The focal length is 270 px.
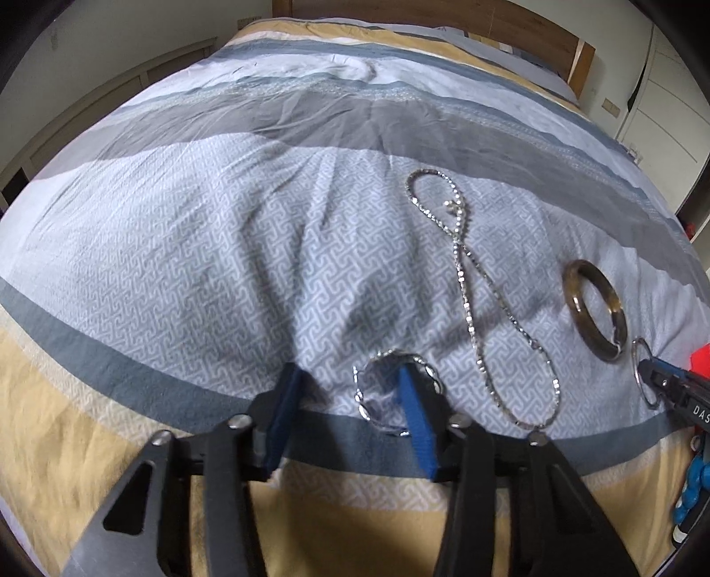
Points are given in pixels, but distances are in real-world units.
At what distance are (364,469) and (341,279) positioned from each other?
79 mm

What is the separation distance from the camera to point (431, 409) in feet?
0.263

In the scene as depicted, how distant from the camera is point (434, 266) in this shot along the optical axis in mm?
129

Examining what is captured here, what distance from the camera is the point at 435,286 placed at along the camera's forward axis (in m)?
0.124

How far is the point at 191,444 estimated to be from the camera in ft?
0.223

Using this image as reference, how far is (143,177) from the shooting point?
0.160m

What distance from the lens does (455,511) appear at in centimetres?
4.5

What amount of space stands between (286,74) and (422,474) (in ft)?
1.726

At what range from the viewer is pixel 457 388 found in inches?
4.02

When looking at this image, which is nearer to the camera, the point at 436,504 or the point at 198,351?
the point at 436,504

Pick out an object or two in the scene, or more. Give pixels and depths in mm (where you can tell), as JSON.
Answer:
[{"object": "bedspread", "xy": [199, 248], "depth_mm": 122}, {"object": "small silver bracelet", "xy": [396, 391]}]

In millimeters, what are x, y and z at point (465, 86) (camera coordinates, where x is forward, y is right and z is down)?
(388, 231, -428)

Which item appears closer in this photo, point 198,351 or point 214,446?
point 214,446

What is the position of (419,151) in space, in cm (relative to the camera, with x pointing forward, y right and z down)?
(19.0, 5.4, -11.8)

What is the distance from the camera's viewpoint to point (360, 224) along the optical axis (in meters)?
0.137

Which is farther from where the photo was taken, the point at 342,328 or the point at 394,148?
the point at 394,148

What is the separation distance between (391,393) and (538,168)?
0.281 metres

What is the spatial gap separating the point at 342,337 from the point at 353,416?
0.031 metres
